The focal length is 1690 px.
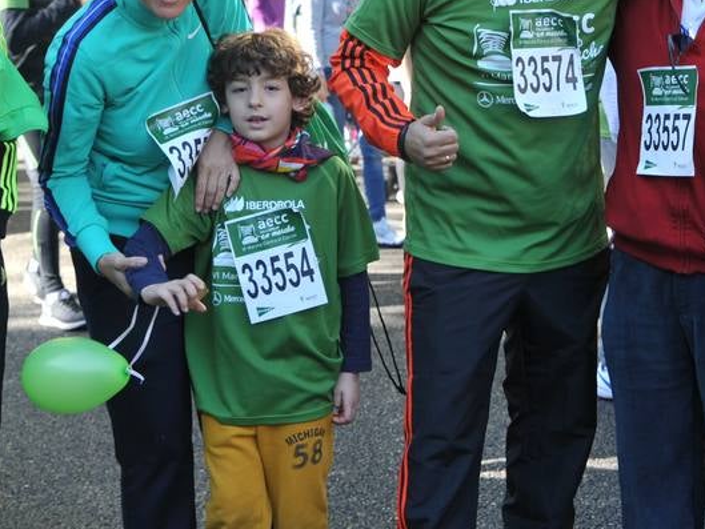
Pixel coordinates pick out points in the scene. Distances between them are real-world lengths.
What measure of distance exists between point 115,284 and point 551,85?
45.6 inches

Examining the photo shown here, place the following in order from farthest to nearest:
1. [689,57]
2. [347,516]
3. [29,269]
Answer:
1. [29,269]
2. [347,516]
3. [689,57]

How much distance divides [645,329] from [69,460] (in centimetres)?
289

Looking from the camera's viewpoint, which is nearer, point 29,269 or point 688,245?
point 688,245

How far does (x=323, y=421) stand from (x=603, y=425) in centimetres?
238

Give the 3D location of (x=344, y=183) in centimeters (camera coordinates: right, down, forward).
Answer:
(-2, -21, 426)

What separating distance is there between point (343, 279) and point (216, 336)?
36 cm

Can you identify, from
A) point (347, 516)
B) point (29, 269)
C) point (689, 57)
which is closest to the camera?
point (689, 57)

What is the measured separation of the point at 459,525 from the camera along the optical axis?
4120 millimetres

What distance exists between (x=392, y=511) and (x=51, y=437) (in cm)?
167

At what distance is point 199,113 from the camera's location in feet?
13.7

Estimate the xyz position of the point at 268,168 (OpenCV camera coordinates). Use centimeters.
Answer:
(-20, -23, 414)

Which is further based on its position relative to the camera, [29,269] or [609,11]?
[29,269]

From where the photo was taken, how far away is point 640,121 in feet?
13.2

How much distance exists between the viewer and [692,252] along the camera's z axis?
3951mm

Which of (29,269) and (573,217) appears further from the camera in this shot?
(29,269)

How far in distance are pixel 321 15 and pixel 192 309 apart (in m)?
6.62

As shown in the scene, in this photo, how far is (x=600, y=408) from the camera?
6.68 m

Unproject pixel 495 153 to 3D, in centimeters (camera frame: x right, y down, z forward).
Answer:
(34, -26, 397)

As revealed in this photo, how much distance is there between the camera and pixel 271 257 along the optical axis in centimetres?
416

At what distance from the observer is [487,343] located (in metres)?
4.04

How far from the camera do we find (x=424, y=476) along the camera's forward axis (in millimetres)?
4094

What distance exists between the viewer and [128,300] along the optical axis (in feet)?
13.7
